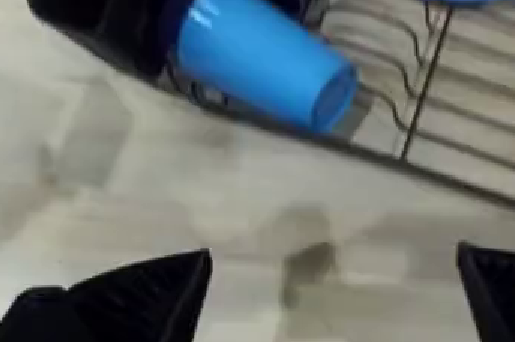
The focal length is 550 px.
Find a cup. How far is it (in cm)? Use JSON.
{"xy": [245, 50], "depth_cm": 34.4}
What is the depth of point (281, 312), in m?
0.430
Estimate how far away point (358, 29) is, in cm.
44.8
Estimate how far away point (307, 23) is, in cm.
44.7
